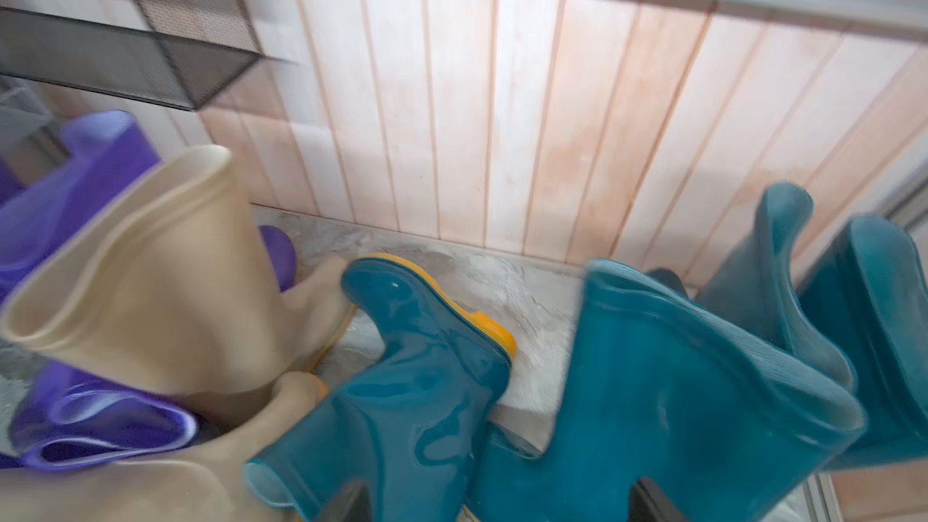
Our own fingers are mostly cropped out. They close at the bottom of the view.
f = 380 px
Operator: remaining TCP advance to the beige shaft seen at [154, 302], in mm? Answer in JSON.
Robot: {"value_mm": 178}
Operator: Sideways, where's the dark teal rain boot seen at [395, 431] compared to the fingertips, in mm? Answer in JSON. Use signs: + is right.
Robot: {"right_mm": -92}
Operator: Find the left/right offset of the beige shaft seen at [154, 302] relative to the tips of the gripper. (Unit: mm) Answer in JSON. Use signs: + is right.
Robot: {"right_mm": -253}
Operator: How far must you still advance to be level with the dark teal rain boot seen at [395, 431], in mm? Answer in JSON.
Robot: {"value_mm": 176}
